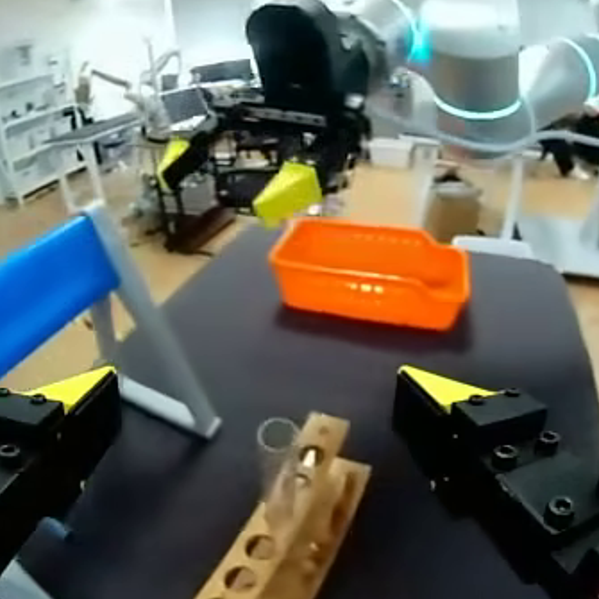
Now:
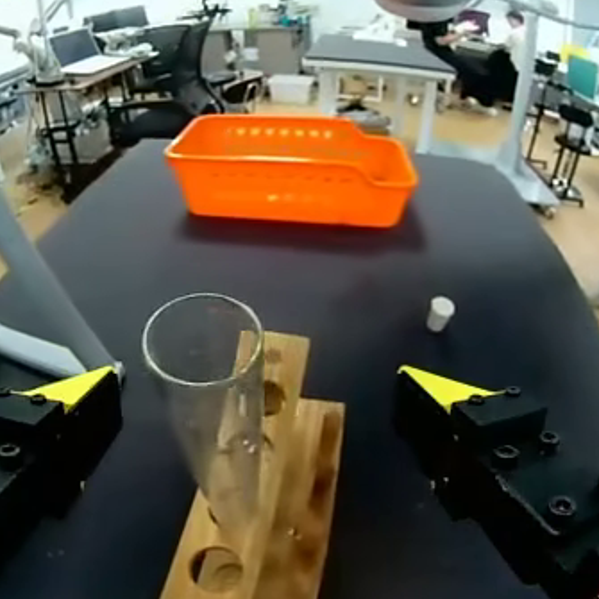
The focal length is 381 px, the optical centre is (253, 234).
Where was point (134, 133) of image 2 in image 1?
[240, 193]
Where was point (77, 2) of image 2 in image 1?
[186, 54]
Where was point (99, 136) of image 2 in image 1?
[205, 190]
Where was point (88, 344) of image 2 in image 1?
[200, 403]
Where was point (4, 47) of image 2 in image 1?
[115, 95]
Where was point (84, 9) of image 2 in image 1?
[193, 60]
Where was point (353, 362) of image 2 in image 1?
[387, 437]
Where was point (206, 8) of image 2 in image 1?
hidden
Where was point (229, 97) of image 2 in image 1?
hidden
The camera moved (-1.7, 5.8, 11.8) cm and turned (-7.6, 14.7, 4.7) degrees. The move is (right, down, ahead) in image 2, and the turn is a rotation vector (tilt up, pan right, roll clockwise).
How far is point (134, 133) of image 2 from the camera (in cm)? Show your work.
Same point in image 1: (240, 193)
Lens distortion: too large to triangulate
Depth by eye ≈ 162.1 cm
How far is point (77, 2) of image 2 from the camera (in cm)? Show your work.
Same point in image 1: (186, 54)
Lens distortion: too large to triangulate
Depth by eye ≈ 474.7 cm
